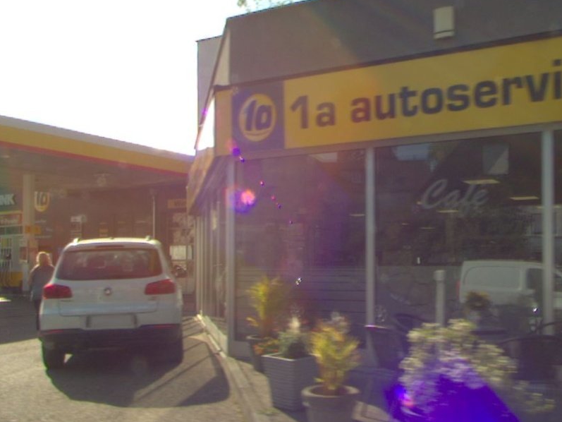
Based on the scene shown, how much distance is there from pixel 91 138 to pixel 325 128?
17.1 meters

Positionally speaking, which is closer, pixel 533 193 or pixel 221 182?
pixel 221 182

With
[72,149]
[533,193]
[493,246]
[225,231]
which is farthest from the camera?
[72,149]

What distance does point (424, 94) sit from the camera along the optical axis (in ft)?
23.8

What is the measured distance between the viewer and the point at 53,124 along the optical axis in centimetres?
2233

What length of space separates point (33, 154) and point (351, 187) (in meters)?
13.4

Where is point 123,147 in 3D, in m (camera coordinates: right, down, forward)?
(-5.49, -2.13, 24.74)

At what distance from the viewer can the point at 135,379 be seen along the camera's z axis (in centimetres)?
826

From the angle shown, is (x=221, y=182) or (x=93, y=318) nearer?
(x=93, y=318)

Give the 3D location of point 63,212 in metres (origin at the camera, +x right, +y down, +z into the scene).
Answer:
(-10.24, 0.08, 33.39)

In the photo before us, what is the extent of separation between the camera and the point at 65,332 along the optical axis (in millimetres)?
8553

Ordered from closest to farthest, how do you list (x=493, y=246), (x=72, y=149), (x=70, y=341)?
(x=70, y=341) < (x=493, y=246) < (x=72, y=149)

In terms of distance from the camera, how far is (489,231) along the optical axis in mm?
20199

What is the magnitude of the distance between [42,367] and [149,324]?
67.3 inches

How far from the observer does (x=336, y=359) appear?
15.8 ft

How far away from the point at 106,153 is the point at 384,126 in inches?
707

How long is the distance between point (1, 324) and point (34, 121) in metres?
7.90

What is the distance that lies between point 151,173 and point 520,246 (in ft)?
48.2

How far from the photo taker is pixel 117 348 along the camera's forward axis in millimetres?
8827

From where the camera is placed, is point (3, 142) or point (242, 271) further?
point (3, 142)

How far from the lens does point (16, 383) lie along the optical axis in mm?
8123

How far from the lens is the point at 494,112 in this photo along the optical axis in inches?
270

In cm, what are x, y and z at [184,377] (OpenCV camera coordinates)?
(-115, 192, 828)
